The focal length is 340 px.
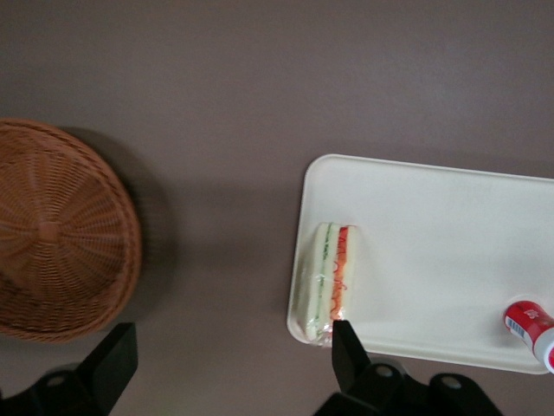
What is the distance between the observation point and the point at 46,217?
1.503ft

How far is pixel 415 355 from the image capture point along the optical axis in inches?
18.67

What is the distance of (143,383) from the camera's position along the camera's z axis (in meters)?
0.526

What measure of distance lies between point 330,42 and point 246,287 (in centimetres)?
33.4

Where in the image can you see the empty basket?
(60, 242)

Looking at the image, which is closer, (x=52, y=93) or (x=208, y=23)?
(x=208, y=23)

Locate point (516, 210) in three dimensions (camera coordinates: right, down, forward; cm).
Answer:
(29.7, -0.3, 41.8)

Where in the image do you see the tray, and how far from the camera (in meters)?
[432,250], 0.438 meters

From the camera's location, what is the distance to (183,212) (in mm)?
455

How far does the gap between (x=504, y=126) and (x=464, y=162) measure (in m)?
0.060

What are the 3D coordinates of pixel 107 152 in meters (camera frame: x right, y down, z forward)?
(-0.228, -0.079, 0.444)

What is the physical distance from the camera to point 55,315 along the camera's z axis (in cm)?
47.1

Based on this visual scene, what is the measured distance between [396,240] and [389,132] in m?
0.139

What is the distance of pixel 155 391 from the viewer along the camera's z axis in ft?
1.731

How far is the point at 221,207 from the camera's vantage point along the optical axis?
0.450 metres

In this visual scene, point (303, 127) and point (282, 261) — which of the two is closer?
point (303, 127)

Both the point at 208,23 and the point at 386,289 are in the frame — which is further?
the point at 386,289

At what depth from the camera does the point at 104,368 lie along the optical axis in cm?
11.4

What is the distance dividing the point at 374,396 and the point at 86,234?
1.537 feet
